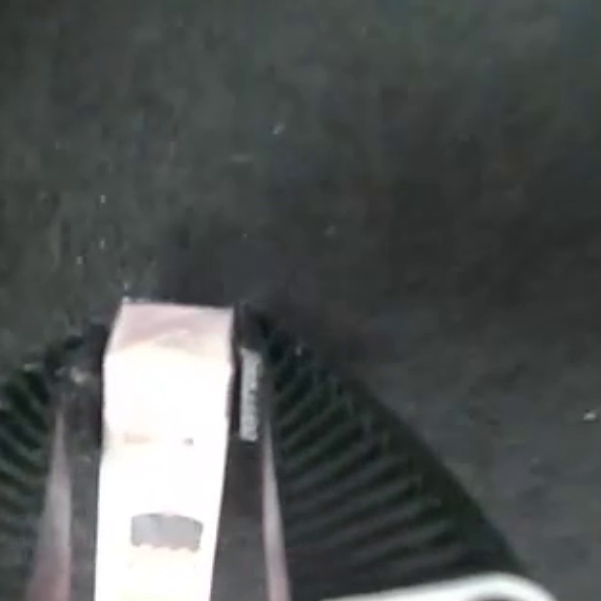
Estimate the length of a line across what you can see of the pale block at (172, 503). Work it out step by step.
Real size ≈ 1.8 cm
Edge pixels: (98, 500), (221, 506)
Apparent size = √((221 − 98)² + (506 − 500)²) = 123 px
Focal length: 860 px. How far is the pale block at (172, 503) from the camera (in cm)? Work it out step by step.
Depth = focal length × real size / apparent size = 860 × 1.8 / 123 = 12.6 cm
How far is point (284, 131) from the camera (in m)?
0.124
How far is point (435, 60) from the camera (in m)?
0.118
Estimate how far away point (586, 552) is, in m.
0.159
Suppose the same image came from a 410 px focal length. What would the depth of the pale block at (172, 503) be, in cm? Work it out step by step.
Depth = focal length × real size / apparent size = 410 × 1.8 / 123 = 6.0 cm
